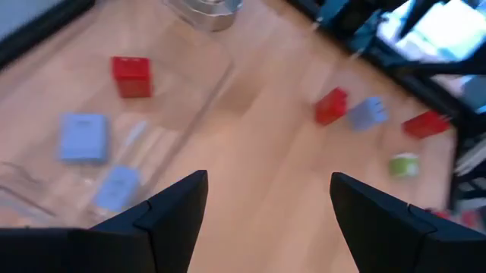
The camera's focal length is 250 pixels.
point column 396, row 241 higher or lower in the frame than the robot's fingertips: lower
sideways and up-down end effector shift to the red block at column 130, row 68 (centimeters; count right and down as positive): -15.2, -3.4
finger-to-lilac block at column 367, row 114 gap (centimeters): 38.6
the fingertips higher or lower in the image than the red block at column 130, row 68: lower
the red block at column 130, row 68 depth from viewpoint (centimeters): 30.2
